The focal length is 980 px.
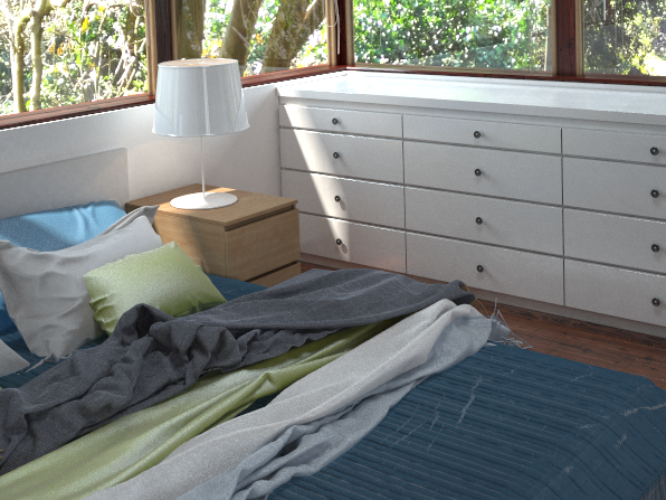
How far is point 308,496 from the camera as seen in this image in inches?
92.8

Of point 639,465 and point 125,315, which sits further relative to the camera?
point 125,315

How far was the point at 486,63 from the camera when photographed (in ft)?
16.0

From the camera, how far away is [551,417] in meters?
2.68

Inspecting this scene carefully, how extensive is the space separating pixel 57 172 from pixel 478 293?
74.2 inches

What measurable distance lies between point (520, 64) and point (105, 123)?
205 cm

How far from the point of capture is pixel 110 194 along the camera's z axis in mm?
4093

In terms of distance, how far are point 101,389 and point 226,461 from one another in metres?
0.44

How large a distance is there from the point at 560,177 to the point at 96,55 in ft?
6.63

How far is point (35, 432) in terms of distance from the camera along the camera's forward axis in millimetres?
2490

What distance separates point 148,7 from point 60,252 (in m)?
1.40

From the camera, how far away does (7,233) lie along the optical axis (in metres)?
3.54

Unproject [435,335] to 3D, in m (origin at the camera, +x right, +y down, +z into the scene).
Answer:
(0.30, 0.24, 2.97)

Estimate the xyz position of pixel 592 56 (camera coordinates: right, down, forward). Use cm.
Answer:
(123, -90, 453)

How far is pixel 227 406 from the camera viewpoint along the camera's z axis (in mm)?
2626

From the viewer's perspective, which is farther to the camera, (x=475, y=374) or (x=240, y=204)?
(x=240, y=204)

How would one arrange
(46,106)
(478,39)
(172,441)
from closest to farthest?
(172,441)
(46,106)
(478,39)

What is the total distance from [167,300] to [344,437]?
101cm

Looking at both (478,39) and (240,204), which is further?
(478,39)

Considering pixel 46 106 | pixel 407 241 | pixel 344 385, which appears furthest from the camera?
pixel 407 241

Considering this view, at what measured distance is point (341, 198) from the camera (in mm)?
4759

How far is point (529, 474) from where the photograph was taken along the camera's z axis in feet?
7.95

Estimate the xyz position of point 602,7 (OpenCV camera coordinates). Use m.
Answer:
(1.26, -1.11, 4.43)
